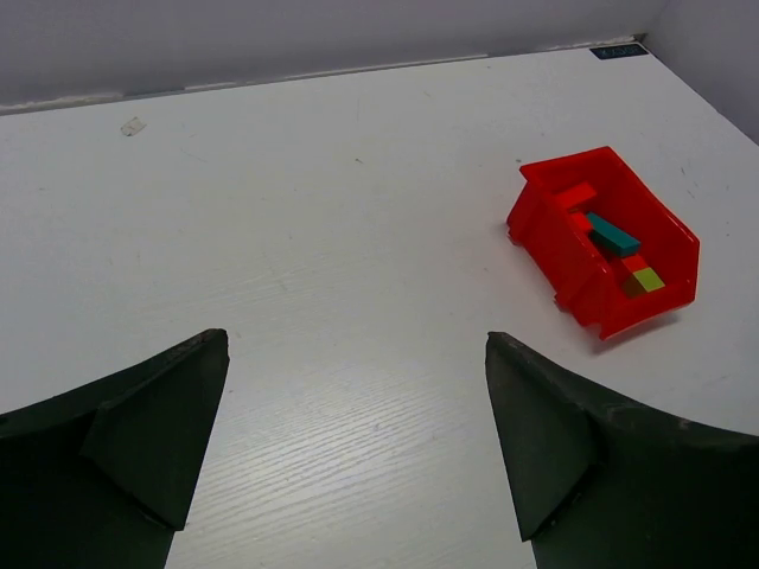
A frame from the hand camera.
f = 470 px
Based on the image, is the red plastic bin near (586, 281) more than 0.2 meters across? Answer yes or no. No.
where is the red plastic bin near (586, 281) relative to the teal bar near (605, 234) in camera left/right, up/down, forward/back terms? Left by 0.051 meters, down by 0.052 meters, back by 0.065 meters.
